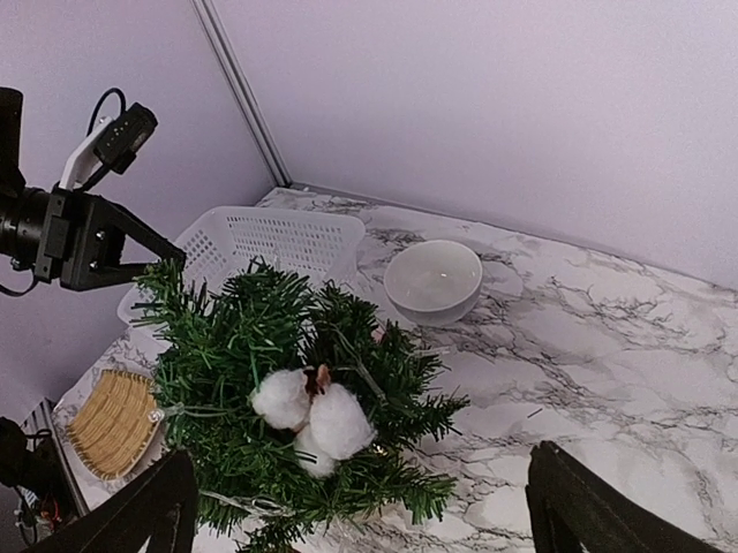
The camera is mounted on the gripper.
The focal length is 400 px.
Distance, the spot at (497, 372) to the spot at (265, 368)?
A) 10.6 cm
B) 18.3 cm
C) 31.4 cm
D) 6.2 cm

C) 31.4 cm

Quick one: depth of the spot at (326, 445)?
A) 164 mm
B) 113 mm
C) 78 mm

A) 164 mm

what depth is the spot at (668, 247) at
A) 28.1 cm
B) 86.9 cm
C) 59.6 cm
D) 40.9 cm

D) 40.9 cm

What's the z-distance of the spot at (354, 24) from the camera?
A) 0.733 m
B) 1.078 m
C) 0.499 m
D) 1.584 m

C) 0.499 m

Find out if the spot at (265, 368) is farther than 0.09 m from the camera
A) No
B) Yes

B) Yes

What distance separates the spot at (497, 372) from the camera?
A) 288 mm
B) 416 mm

B) 416 mm

